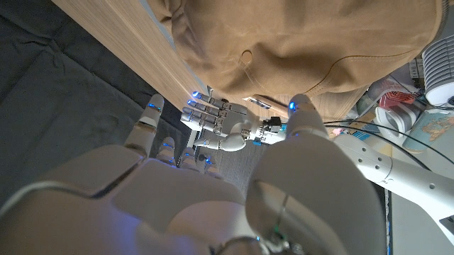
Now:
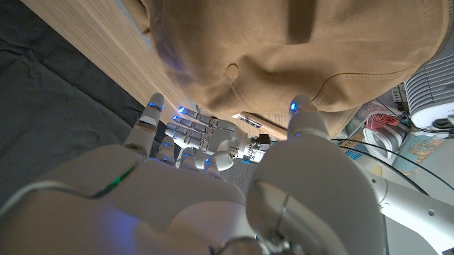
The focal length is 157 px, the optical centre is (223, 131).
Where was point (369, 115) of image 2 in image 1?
[382, 93]
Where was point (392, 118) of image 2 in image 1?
[407, 96]
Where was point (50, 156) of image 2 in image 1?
[78, 139]
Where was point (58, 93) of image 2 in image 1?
[80, 80]
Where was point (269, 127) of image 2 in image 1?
[279, 108]
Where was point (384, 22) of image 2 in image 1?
[384, 14]
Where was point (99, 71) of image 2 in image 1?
[114, 57]
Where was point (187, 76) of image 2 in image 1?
[205, 64]
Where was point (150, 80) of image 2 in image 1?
[163, 65]
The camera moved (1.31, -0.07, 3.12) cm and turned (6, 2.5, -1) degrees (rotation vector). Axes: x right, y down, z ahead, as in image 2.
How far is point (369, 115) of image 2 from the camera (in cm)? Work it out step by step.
Match in image 1: (382, 93)
Lens distortion: small
Without the rotation = (382, 93) rotated by (-6, -2.5, 1) degrees = (367, 114)
Shift in x = 367 - 369 = -2 px, too small to triangulate
Depth ≈ 123.0 cm
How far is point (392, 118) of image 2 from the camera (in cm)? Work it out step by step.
Match in image 1: (407, 96)
Lens distortion: small
Without the rotation = (407, 96) rotated by (-6, -2.5, 1) degrees = (389, 117)
Shift in x = 389 - 392 = -3 px, too small to triangulate
Depth ≈ 118.6 cm
